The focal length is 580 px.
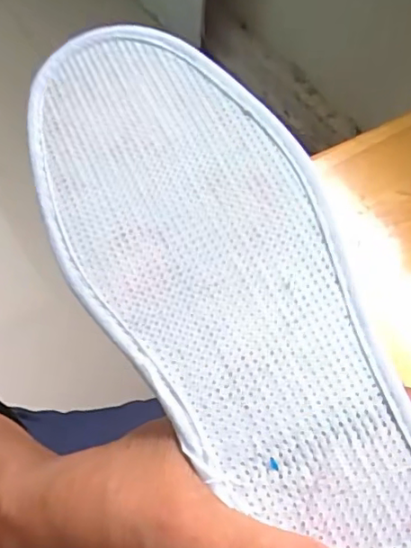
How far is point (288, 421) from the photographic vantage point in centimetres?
14.7

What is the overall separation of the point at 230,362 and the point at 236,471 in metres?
0.03

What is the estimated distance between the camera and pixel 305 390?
150 millimetres

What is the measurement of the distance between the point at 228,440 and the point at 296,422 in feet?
0.06

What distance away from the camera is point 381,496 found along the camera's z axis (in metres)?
0.14

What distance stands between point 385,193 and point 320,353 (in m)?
0.51

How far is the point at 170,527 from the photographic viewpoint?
0.421 feet

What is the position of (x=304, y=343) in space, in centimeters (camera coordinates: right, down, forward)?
(2.7, 1.9, 15.5)

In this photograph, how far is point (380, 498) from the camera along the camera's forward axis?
0.448ft

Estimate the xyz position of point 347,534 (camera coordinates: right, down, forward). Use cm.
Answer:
(3.5, 6.5, 13.5)

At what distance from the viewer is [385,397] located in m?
0.14

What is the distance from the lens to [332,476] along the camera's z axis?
14.1 centimetres

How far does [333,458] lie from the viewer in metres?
0.14

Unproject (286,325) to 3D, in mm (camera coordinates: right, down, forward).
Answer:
(23, 14, 158)

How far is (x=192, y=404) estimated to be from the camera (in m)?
0.15

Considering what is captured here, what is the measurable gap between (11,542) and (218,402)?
0.07m
